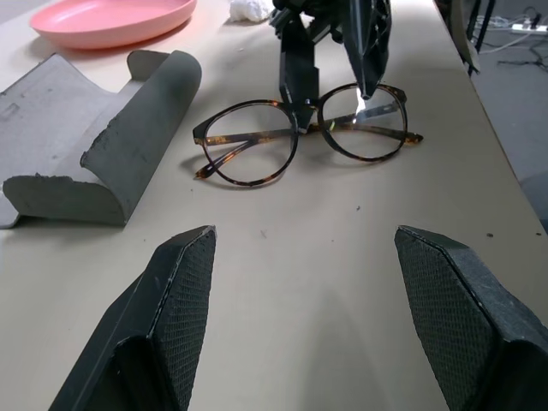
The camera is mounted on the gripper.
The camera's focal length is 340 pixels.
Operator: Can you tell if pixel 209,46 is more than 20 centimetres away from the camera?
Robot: yep
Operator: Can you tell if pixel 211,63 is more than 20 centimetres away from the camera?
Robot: yep
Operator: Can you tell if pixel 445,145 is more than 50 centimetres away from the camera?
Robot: nope
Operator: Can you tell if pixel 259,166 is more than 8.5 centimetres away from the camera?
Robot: yep
